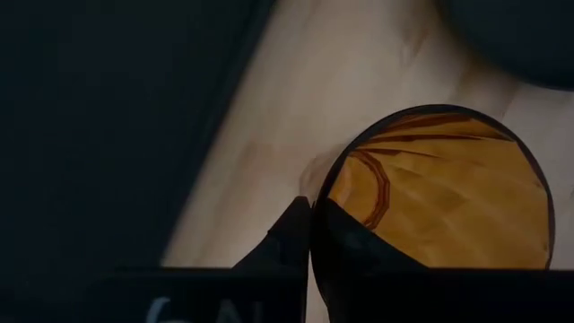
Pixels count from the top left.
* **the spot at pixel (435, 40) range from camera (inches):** 9.1
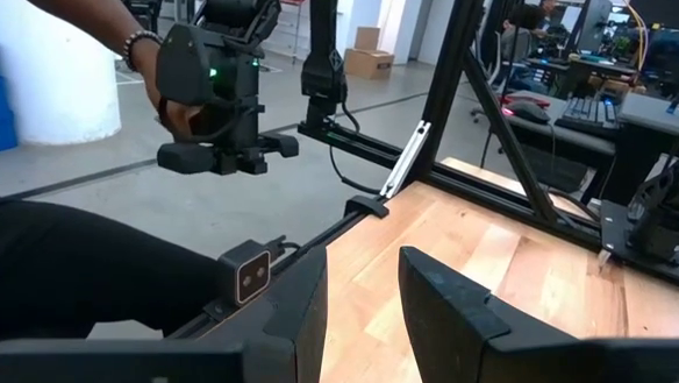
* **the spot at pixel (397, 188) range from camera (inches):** 24.8
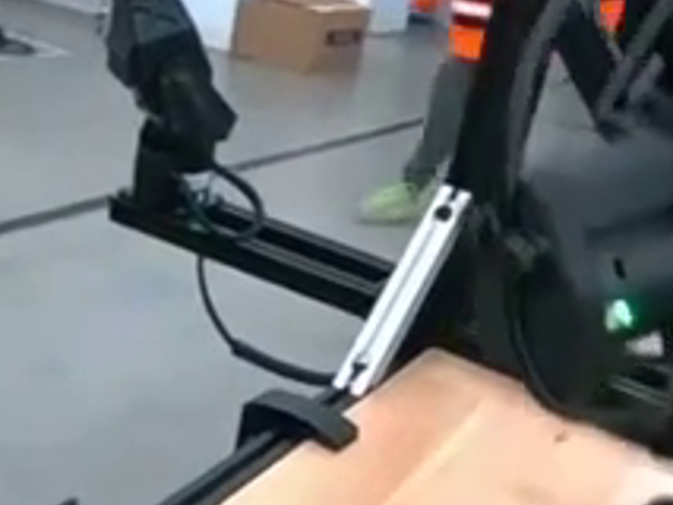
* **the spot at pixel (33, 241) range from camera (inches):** 114.9
